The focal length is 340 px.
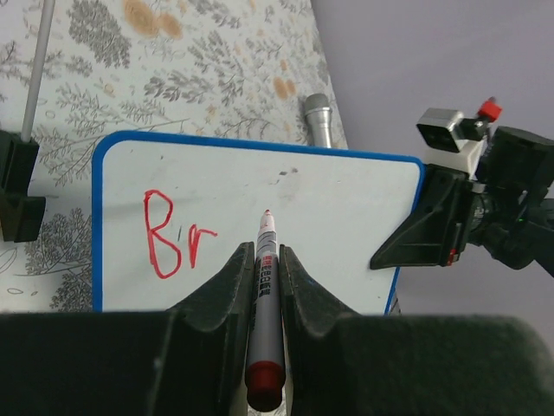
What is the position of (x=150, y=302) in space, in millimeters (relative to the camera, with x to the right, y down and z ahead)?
(-81, 62, 229)

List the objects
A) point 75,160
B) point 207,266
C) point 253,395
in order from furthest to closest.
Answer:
point 75,160 > point 207,266 > point 253,395

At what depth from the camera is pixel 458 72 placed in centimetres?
66.7

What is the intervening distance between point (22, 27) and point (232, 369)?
0.306 meters

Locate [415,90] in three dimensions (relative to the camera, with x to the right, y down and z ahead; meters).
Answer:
(0.308, -0.256, 0.715)

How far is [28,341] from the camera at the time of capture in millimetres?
32

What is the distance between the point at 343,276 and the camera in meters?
0.326

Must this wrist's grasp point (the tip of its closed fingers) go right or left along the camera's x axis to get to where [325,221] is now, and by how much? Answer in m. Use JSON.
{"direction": "right", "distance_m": 0.048}

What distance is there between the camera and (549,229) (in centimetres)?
35.9

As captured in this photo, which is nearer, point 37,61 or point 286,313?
point 286,313

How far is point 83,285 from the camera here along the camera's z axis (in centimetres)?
25.2

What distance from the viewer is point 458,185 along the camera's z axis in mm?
336

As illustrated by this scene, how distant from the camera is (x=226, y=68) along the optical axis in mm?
446

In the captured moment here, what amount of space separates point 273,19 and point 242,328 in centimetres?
61.5

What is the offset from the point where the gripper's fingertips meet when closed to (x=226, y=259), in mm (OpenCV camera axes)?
(-31, 18, 101)

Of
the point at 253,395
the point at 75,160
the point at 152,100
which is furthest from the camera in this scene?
the point at 152,100

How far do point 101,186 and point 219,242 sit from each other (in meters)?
0.086

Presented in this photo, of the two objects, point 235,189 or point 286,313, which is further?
point 235,189

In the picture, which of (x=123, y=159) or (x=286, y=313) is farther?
(x=123, y=159)

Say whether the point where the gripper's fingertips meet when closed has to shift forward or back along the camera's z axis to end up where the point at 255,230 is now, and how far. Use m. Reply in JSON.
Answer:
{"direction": "forward", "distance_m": 0.106}

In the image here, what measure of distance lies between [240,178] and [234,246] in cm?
5.1

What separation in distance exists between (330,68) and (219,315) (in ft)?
2.706

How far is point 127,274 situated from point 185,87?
0.242 metres

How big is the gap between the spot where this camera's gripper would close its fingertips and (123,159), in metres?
0.103

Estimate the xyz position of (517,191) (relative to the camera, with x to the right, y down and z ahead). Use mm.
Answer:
(279, -22, 378)

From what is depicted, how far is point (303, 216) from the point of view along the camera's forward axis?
274 mm

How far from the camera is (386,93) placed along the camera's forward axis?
29.41 inches
